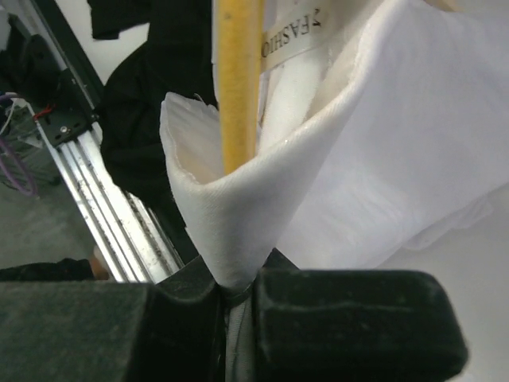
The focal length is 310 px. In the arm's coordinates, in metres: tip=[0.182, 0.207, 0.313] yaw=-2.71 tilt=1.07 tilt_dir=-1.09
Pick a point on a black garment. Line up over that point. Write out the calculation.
Black garment: pixel (172, 63)
Going straight down, the gripper lands at: (254, 224)
Error right in the image ≈ -0.154 m
Error up in the image ≈ 0.255 m
Image right, in the arm's axes = (cos(yaw), sin(yaw)) = (cos(-2.71), sin(-2.71)) = (-0.908, -0.418)
Image up, in the arm's axes = (-sin(yaw), cos(yaw)) = (0.418, -0.908)
Move = error right × image right + error up × image up = -0.154 × (-0.908, -0.418) + 0.255 × (0.418, -0.908) = (0.246, -0.167) m
Goal = tip + move = (0.182, 0.207) + (0.246, -0.167) = (0.428, 0.040) m
Distance to move = √(0.246² + (-0.167)²) = 0.297 m
Lined up to begin with (within 0.02 m)? 0.297 ≥ 0.02, so no
